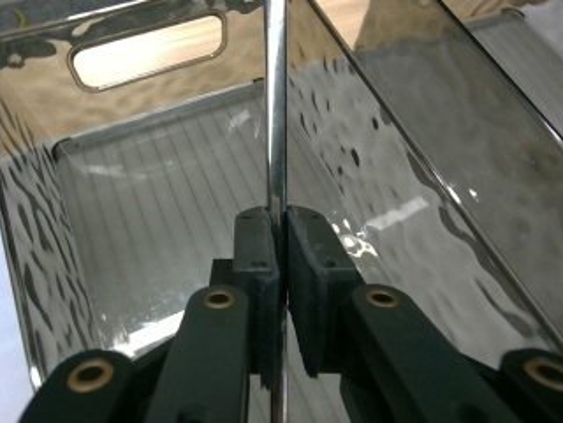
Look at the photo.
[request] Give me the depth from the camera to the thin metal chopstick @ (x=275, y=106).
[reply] Somewhere near 3.8 inches.
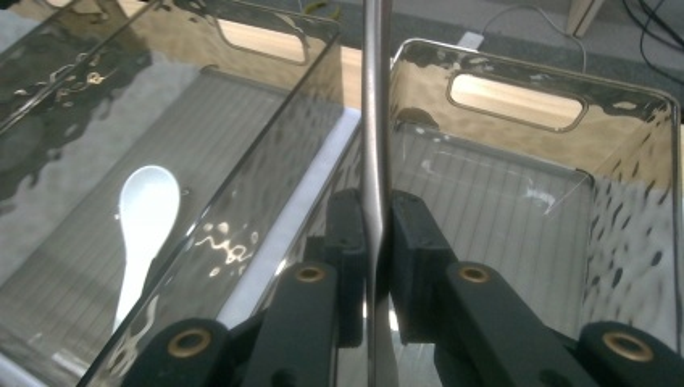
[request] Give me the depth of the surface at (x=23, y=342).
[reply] Somewhere near 8.5 inches.
